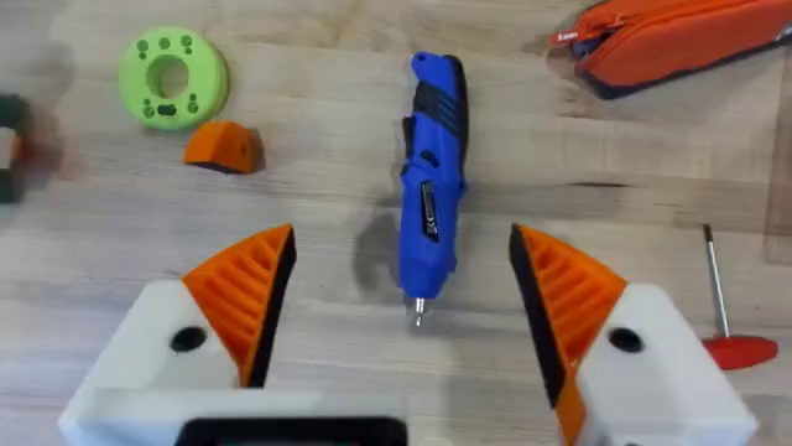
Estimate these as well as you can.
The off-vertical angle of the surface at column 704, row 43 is 17°.
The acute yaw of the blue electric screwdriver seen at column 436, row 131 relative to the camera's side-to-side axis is 89°.
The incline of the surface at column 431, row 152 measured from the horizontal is 8°.
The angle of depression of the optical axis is 88°.
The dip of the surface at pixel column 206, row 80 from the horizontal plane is 2°.
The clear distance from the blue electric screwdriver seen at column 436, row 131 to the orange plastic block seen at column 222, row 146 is 5.0 inches.
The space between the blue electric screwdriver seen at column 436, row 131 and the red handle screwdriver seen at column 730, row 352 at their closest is 8.5 inches.
